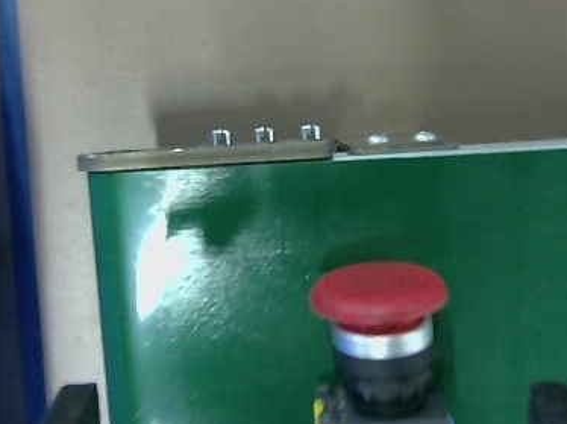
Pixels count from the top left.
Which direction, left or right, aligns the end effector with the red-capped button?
right

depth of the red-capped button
21.3 cm

